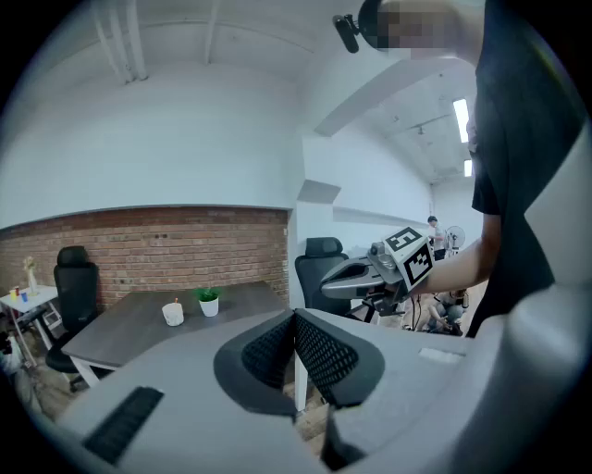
the point at 296,304 distance to camera ... 1.25 meters.
range to the point at 392,274 ... 0.19 meters.
distance camera to the point at 183,318 ... 0.56 meters.
lens-to-point at 417,182 distance ... 2.86 meters.
further back: the point at 268,235 or the point at 185,243 ... The point at 268,235.
camera-to-point at 380,216 distance ... 1.98 meters.
distance between the point at 185,243 and the point at 183,318 ... 0.61 meters.
